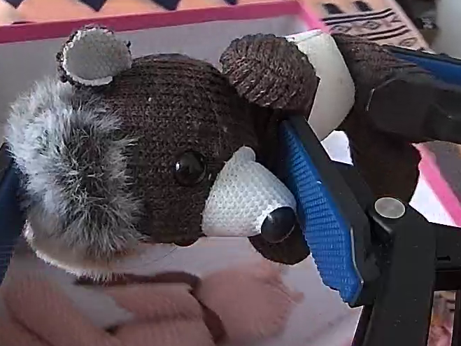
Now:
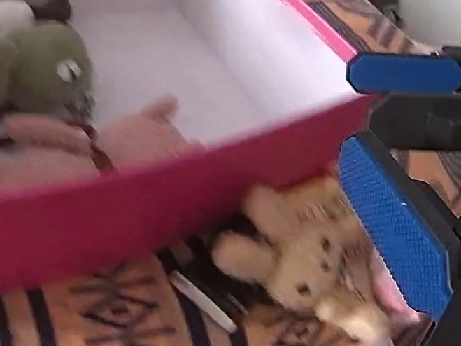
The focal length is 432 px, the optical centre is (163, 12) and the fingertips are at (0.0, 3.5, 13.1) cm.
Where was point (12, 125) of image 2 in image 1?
[117, 297]
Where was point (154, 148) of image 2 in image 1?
[267, 314]
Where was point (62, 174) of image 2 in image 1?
out of view
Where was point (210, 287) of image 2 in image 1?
out of view
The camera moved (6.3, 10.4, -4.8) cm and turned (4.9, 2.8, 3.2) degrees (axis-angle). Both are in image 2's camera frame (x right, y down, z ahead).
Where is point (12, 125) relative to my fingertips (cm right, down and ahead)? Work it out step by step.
Same point in image 1: (117, 297)
Lens distortion: too large to triangulate
Estimated depth: about 22.0 cm
Right of the camera: about -8.2 cm
Down from the camera: about 6.1 cm
Offset = (right, down, depth) - fingertips = (-8.2, 6.1, 22.0) - (0.0, 3.5, 13.1) = (-8.2, 2.6, 8.9) cm
Is that point where the fingertips would close? no
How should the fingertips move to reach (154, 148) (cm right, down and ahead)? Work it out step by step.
Same point in image 1: (267, 314)
Lens distortion: too large to triangulate
Estimated depth: about 22.8 cm
Right of the camera: about -0.5 cm
Down from the camera: about 7.4 cm
Offset = (right, down, depth) - fingertips = (-0.5, 7.4, 22.8) - (0.0, 3.5, 13.1) = (-0.5, 3.9, 9.7) cm
Is that point where the fingertips would close? no
